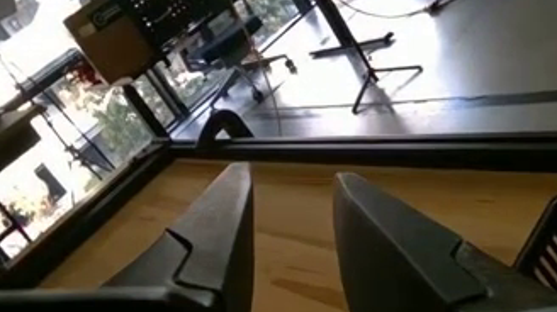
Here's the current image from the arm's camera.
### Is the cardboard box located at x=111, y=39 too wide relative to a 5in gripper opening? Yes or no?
Yes

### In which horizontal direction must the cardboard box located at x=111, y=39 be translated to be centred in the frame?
right

